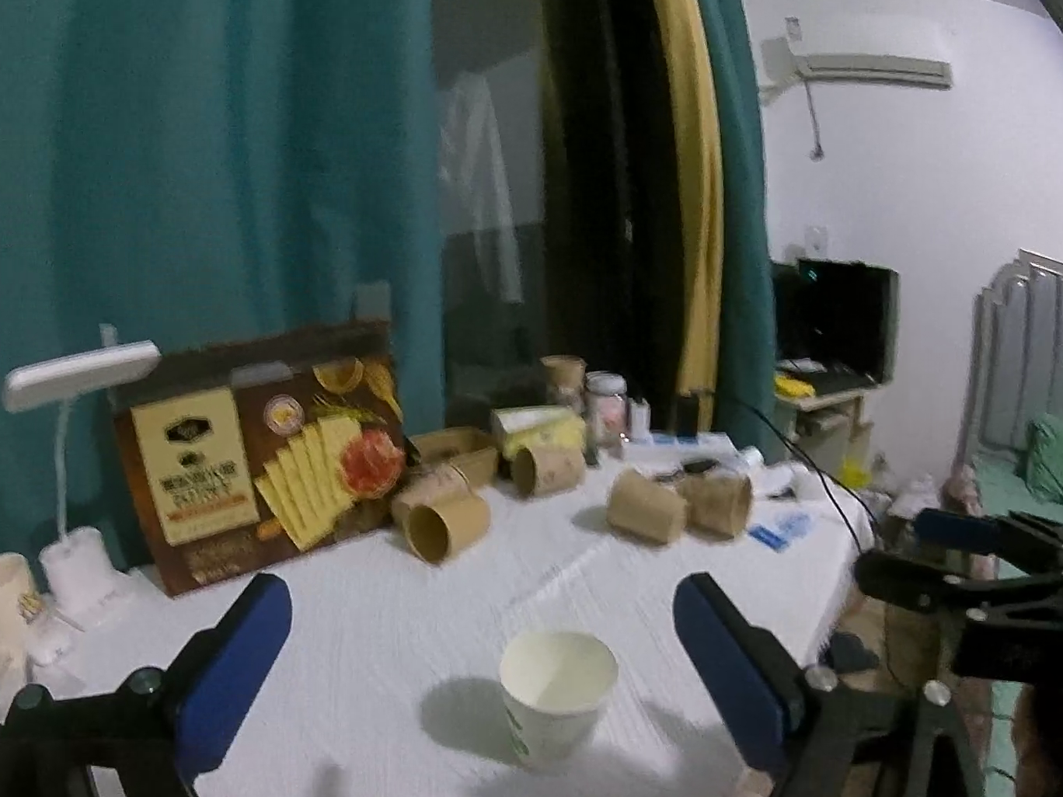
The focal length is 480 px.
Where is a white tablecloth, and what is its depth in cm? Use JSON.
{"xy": [368, 611], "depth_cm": 43.5}
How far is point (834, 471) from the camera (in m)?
1.393
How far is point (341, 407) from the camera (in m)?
0.521
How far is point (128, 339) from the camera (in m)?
0.438
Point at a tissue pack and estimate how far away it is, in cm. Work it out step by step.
Position in the image: (561, 435)
Opposite edges: (493, 436), (585, 428)
Span in the image = √((585 - 493)² + (436 - 428)²) = 92 px
Actual span ≈ 13.8 cm
Depth = focal length × actual span / span in the image = 480 × 13.8 / 92 = 72.0 cm
